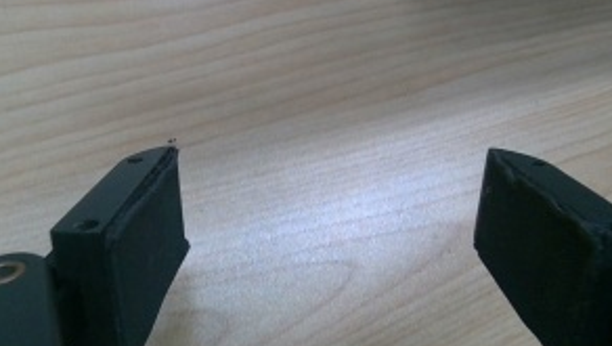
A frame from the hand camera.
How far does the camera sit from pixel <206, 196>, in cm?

13.8 cm

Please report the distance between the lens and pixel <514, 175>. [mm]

92 mm

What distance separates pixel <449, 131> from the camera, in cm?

16.9 cm

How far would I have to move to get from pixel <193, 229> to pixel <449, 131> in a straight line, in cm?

9.9 cm

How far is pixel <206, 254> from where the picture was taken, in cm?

12.8 cm

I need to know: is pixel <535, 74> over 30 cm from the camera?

No

